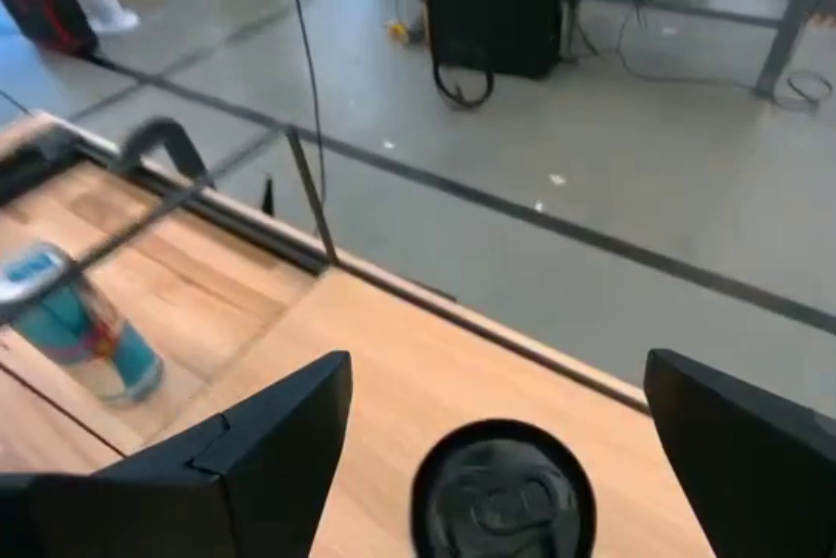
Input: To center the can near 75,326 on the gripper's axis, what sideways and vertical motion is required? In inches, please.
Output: Left: 10.6 in, down: 3.5 in
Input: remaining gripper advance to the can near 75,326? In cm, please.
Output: 20.7 cm
